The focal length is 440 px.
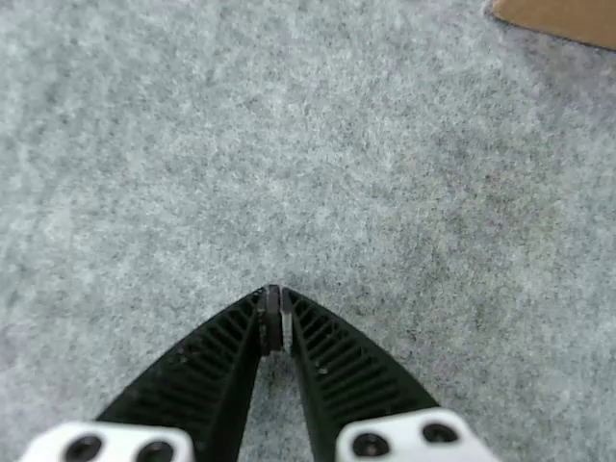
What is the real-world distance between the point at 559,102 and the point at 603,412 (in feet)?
0.329

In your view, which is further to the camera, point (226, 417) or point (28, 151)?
point (28, 151)

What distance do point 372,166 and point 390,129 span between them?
0.045ft

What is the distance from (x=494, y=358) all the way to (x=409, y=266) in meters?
0.038

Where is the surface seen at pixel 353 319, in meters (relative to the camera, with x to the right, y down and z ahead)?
(0.018, 0.029, 0.133)

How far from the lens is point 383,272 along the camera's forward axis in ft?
0.443

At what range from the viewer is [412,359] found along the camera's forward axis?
133mm

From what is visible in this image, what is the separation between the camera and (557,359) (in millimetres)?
137

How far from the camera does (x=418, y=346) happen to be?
13.4 cm

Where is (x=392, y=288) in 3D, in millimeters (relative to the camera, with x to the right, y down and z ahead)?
(30, 20, 135)

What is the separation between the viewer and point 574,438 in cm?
13.4

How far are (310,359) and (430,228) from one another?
64 millimetres

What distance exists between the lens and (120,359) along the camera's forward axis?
0.125 metres

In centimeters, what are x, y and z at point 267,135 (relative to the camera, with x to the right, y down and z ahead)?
(-0.9, -2.8, 13.6)

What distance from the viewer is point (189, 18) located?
13.7cm

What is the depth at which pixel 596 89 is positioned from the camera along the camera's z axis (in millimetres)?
147

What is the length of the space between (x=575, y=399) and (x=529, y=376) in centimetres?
1.6

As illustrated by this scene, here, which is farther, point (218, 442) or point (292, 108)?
point (292, 108)

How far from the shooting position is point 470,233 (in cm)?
13.9

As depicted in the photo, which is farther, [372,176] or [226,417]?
[372,176]

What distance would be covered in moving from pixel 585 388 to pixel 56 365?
0.522ft
